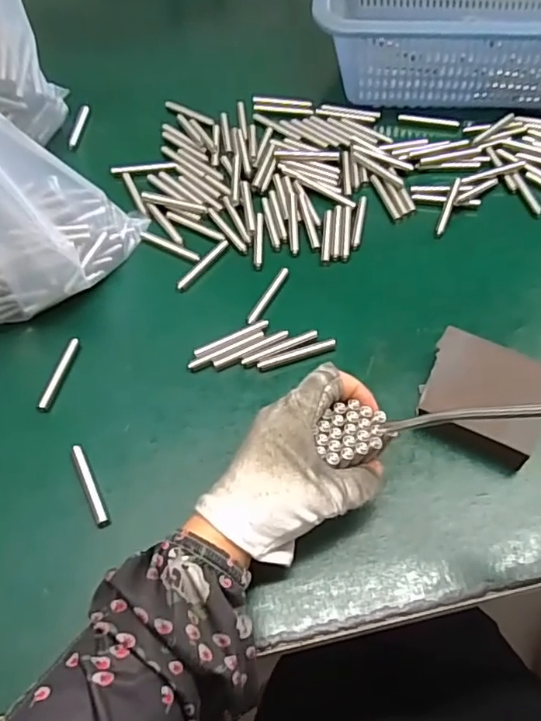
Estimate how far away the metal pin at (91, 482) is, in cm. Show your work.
Edges: (74, 445), (105, 527)
Physical size ≈ 5.6 cm
Apparent size = √((105 − 74)² + (527 − 445)²) = 88 px
Focal length ≈ 570 px
Distance = focal length × physical size ÷ apparent size = 570 × 5.6 ÷ 88 = 36.3 cm
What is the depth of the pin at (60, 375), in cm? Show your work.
Edges: (78, 339), (40, 412)
Physical size ≈ 5.8 cm
Apparent size = √((78 − 40)² + (412 − 339)²) = 82 px
Distance = focal length × physical size ÷ apparent size = 570 × 5.8 ÷ 82 = 40.3 cm
